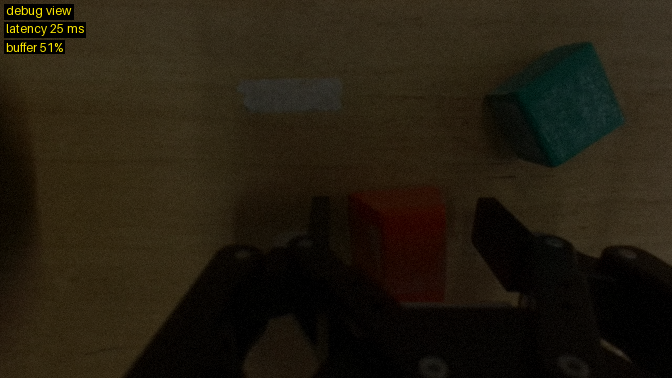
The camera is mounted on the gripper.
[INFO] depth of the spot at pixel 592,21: 15.6 cm
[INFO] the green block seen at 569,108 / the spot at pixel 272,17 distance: 11.5 cm
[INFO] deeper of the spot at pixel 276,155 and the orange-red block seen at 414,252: The spot at pixel 276,155
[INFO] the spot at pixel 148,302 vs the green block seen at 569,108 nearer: The green block seen at 569,108
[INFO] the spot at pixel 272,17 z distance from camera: 14.7 cm
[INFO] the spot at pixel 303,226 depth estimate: 16.6 cm
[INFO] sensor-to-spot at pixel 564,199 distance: 17.2 cm
